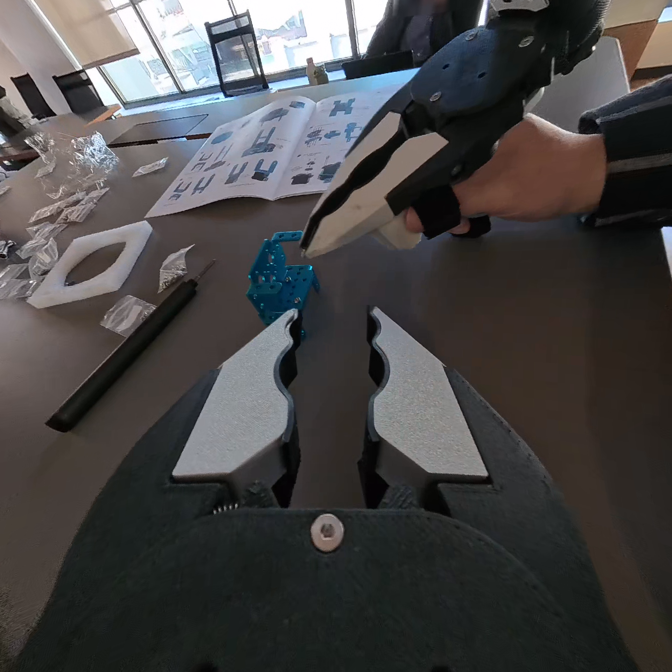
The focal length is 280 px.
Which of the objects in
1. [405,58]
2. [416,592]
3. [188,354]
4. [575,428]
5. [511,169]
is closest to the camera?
[416,592]

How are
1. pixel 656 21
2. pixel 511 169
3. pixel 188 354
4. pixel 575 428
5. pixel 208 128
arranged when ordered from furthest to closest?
pixel 656 21 → pixel 208 128 → pixel 188 354 → pixel 511 169 → pixel 575 428

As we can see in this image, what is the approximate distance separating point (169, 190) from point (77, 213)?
16.8 cm

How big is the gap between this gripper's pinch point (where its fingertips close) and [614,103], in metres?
0.218

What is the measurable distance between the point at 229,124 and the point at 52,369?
51.7cm

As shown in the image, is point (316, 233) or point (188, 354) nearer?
point (316, 233)

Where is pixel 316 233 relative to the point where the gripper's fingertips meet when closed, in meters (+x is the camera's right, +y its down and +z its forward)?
(-0.012, -0.052, 0.031)

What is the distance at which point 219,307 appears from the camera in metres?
0.265

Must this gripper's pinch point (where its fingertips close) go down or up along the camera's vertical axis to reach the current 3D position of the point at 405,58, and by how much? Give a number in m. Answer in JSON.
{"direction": "up", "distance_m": 1.128}

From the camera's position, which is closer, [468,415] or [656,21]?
[468,415]

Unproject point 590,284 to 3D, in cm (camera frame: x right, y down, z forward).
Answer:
(17.2, -3.5, 19.1)

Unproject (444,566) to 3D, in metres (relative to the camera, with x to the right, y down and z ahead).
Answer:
(0.018, 0.038, 0.046)

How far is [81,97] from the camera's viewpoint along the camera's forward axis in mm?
2569

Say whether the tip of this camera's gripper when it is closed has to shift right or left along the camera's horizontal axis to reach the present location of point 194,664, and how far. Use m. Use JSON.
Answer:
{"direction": "left", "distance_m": 0.018}

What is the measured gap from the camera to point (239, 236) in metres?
0.322

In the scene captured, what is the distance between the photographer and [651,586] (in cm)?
11.3

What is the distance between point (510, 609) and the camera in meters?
0.042

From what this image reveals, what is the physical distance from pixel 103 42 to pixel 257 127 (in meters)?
5.156

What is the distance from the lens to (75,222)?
45.8cm

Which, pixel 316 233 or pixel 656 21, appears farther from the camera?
pixel 656 21

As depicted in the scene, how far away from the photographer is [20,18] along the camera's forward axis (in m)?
3.352

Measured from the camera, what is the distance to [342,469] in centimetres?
16.3

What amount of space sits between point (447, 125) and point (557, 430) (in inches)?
6.76

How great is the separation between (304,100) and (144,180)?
30.9 cm

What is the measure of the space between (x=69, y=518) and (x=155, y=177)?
509 mm

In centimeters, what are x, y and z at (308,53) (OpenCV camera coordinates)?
(-28.6, -297.4, 297.1)

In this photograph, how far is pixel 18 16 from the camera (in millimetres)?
3338
